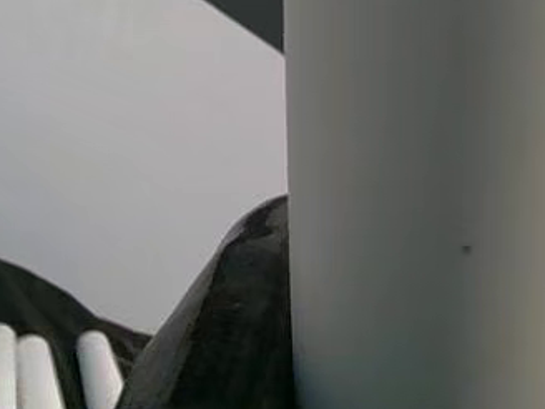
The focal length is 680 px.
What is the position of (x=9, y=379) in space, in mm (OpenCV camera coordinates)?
(-179, 120, 499)

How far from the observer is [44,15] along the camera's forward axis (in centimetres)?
63.2

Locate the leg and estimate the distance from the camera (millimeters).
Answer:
(481, 155), 51 millimeters

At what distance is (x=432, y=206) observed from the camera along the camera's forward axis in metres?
0.053

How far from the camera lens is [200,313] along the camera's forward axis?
0.065 metres

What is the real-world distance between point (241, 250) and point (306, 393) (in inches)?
0.64

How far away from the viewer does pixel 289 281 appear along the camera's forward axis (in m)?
0.066

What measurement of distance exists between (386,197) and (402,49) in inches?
0.47

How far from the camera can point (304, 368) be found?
64 millimetres

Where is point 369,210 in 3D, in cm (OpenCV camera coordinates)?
(0.8, 0.0, 5.5)

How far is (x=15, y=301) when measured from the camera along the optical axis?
2.102 ft

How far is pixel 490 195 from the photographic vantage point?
5.2cm

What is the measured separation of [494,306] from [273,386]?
2.1 cm

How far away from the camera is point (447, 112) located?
5.1 cm
